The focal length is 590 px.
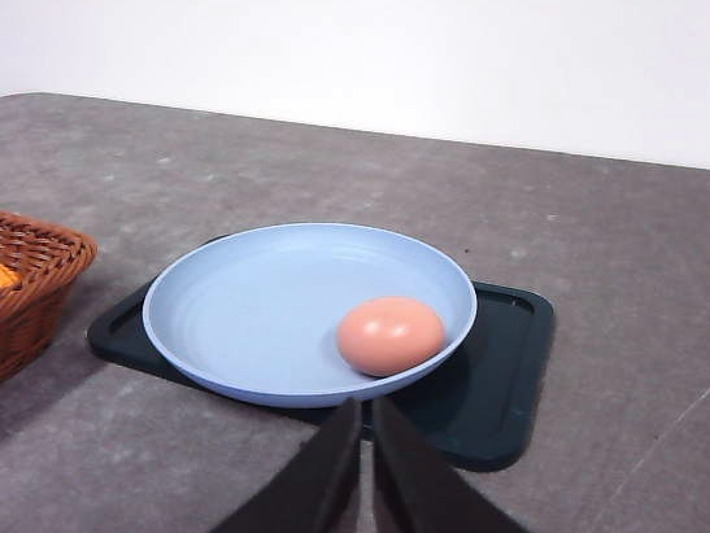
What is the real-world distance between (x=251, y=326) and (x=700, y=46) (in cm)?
54.2

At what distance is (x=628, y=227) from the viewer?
512mm

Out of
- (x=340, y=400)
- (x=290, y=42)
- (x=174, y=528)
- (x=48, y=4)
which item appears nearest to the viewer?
(x=174, y=528)

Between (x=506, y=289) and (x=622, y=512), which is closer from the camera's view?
(x=622, y=512)

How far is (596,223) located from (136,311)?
0.385m

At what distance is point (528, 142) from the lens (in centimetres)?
70.2

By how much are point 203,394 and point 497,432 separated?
0.520 feet

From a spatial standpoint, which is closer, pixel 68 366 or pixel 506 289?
pixel 68 366

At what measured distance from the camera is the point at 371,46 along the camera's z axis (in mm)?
722

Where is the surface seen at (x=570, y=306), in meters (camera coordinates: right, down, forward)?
(0.148, 0.028, 0.401)

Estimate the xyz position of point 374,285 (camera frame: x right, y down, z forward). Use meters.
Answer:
(0.014, 0.014, 0.406)

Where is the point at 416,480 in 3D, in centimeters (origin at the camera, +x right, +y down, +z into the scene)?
(0.9, 3.2, 8.6)

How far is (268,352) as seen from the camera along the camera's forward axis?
0.345 m

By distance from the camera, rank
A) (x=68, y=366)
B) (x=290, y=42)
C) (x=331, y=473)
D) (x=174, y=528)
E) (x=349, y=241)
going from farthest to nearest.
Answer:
1. (x=290, y=42)
2. (x=349, y=241)
3. (x=68, y=366)
4. (x=174, y=528)
5. (x=331, y=473)

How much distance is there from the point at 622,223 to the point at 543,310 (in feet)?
0.622

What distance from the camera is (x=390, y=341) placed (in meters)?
0.306

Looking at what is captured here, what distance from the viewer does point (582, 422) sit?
0.304m

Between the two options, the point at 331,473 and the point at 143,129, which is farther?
the point at 143,129

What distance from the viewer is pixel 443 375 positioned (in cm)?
33.2

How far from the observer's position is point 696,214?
0.535 m

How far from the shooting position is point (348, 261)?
429mm

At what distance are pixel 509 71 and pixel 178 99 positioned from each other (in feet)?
1.545

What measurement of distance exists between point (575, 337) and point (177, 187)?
0.407 metres
